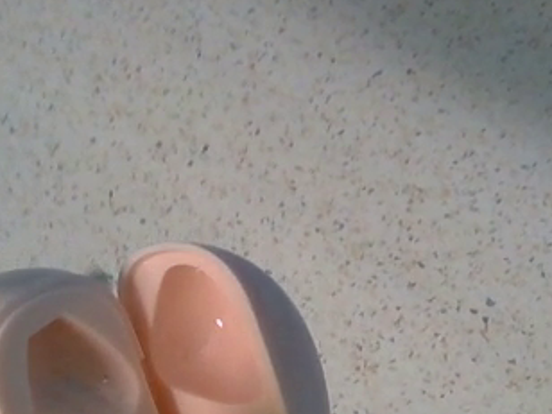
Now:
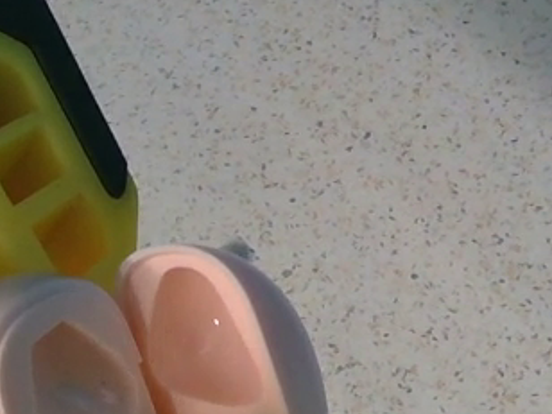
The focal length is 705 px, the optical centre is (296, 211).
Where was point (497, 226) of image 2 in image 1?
[336, 213]
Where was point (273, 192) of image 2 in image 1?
[123, 217]
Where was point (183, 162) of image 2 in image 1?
[30, 202]
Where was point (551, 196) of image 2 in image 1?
[380, 177]
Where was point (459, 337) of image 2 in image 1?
[317, 322]
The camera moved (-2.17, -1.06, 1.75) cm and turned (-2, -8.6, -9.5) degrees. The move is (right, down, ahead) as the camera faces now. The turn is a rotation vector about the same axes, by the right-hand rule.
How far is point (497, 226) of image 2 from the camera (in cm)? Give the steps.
Match in image 1: (336, 213)
Lens distortion: small
With the camera's turn undone = (336, 213) rotated by (2, 8.6, 9.5) degrees = (445, 204)
Shift in x = 445 - 497 = -52 px
Pixels from centre = 445 - 296 = 149 px
Depth = (focal length * move right - pixels from centre * move ahead) / shift = (705 * (-2.17) - 149 * 1.75) / (-52) = (-1529.85 - 260.75) / (-52) = -1790.6 / (-52) = 34.4 cm
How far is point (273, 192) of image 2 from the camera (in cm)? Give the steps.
Match in image 1: (123, 217)
Lens distortion: small
With the camera's turn undone = (123, 217) rotated by (2, 8.6, 9.5) degrees = (235, 173)
Shift in x = 235 - 273 = -38 px
Pixels from centre = 235 - 296 = -61 px
Depth = (focal length * move right - pixels from centre * move ahead) / shift = (705 * (-2.17) - (-61) * 1.75) / (-38) = (-1529.85 - (-106.75)) / (-38) = -1423.1 / (-38) = 37.4 cm
